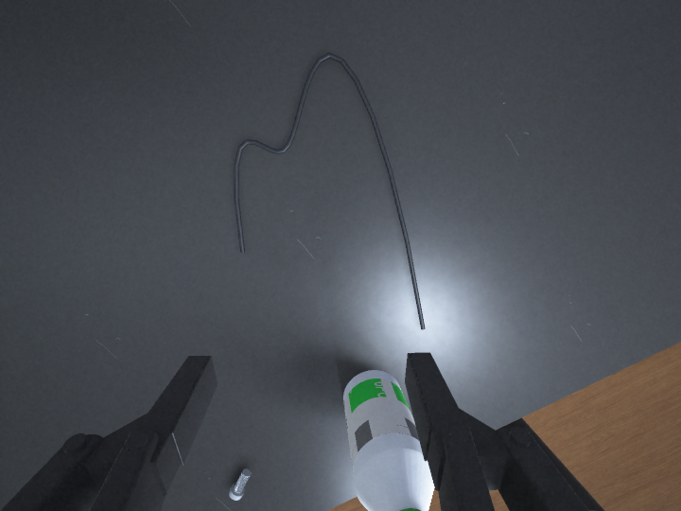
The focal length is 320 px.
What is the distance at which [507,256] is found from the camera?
1.064 feet

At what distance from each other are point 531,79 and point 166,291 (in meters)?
0.388

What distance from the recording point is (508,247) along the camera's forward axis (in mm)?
322

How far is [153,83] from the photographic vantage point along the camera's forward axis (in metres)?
0.267

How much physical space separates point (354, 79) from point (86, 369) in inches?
14.62

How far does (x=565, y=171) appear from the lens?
1.018 ft

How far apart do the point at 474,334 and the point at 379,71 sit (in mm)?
272

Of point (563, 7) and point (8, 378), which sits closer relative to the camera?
point (563, 7)

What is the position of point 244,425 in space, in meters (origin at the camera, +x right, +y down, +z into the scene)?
(-0.102, 0.180, 0.342)

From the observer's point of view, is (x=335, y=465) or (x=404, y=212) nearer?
(x=404, y=212)

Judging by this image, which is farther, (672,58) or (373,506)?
(672,58)

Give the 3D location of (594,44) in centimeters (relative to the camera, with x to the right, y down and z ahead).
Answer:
(22.7, -18.8, 28.8)

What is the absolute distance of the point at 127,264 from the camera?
0.297m

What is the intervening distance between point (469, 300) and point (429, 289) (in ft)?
0.147

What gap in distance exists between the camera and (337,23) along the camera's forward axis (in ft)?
0.880

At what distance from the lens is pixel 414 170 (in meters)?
0.299

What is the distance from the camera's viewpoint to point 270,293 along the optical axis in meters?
0.313
